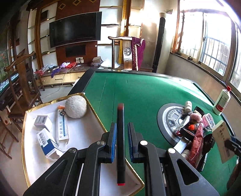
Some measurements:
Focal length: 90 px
The estimated depth of the round grey dial located at x=169, y=119 from the camera is 29 cm.
Between the long white tube box located at x=63, y=125 and point x=146, y=70, the object deeper in the scene is point x=146, y=70.
Measured from the camera, the small grey box located at x=43, y=123 is 17 cm away.
Along the camera's viewing axis, the white fuzzy ball located at x=76, y=106 is 22 cm out.
